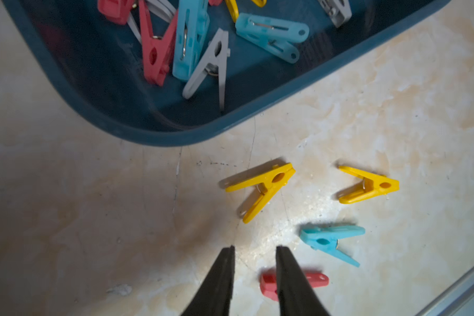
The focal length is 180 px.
Must the end effector translate rightward to align with the yellow clothespin located at [271, 180]?
Yes.

Must the end effector translate rightward to align with the red clothespin located at [157, 47]?
No.

Must the end effector translate rightward to align with the teal clothespin located at [271, 33]?
Yes.

In the wrist cam, what up/down offset separates the end effector's pointing axis from the teal clothespin located at [271, 33]? A rough figure will do. Don't use digits.
Up by ten centimetres.

Work out whether, in its camera frame, the gripper shifts up or down to point straight at the red clothespin located at [157, 47].
Up.

How much more forward travel do the fingers need to be level with the teal clothespin located at [271, 33]? A rough figure will do. Don't use digits.
Nine centimetres.

